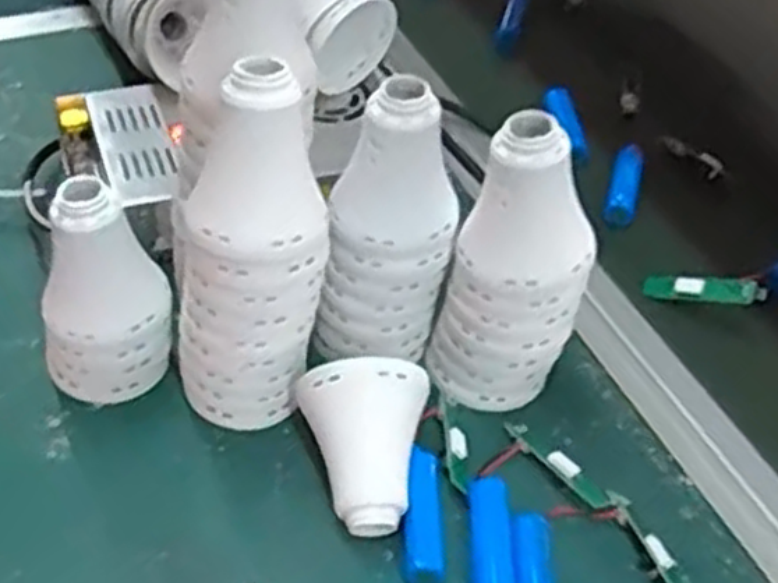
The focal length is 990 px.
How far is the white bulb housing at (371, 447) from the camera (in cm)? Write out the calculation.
Endpoints: (362, 357), (362, 537)
Actual size ~ 8.6 cm
Size in the image = 537 - 357 = 180 px
Distance = focal length * actual size / size in the image = 990 * 8.6 / 180 = 47.3 cm
